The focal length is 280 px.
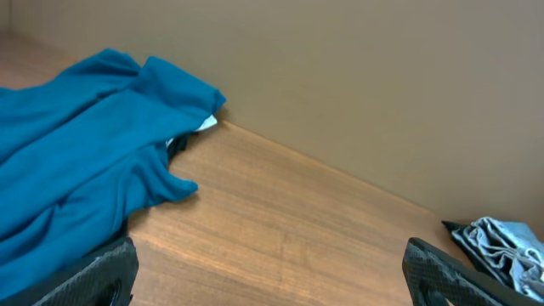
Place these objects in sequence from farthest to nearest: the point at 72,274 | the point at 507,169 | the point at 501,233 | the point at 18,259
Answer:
the point at 507,169
the point at 501,233
the point at 18,259
the point at 72,274

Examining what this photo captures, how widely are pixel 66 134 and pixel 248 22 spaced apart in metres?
0.361

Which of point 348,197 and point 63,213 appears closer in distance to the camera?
point 63,213

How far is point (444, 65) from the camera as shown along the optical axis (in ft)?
1.739

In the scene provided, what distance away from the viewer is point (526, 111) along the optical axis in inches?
22.13

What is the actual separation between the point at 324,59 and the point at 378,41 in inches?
4.13

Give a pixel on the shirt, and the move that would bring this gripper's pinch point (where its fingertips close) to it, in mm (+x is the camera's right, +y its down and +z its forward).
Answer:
(76, 144), offset (-231, -44, 228)

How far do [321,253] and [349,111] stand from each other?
1.048ft

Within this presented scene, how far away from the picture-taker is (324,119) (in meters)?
0.612

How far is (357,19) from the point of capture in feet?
1.653

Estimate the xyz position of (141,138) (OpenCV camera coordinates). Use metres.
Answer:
(-0.182, -0.022, 0.382)

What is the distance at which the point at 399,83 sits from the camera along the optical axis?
0.556m

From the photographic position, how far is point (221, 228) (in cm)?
36.5

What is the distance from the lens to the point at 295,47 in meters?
0.538

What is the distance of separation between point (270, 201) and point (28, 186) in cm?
30.6

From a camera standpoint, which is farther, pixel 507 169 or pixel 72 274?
pixel 507 169

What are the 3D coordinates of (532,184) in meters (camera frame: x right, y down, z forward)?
(0.620, 0.072, 0.651)

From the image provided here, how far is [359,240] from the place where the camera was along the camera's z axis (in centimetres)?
47.4
